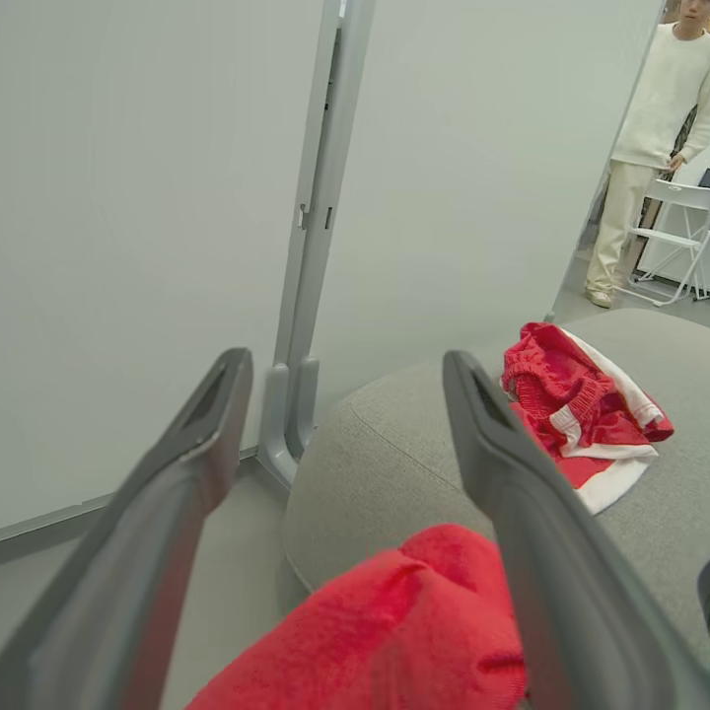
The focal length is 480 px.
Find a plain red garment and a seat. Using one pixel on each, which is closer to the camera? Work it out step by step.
Plain red garment: pixel (595, 420), depth ≈ 45.6 cm
Seat: pixel (677, 195), depth ≈ 267.5 cm
Compare the depths: 45.6 < 267.5
Answer: plain red garment
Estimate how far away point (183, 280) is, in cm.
62.0
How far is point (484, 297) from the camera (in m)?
1.153
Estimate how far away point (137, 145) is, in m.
0.517
